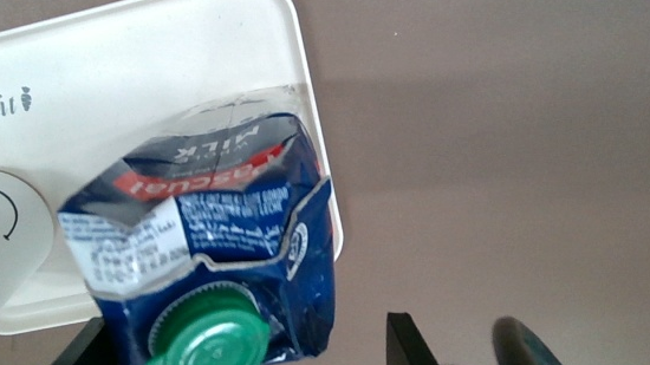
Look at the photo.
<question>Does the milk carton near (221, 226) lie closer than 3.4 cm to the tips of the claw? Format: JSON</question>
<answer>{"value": false}</answer>
